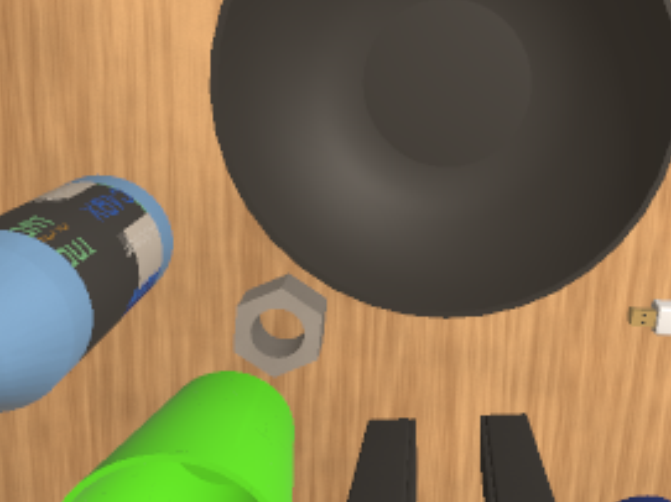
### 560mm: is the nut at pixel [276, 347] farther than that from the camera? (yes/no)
No.

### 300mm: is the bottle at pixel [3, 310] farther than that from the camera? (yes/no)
No.

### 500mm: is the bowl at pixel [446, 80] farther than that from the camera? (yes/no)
No.

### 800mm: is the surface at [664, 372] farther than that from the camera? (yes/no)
No.

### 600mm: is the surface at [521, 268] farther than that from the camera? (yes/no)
No.

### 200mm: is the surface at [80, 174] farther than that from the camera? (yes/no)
Yes.

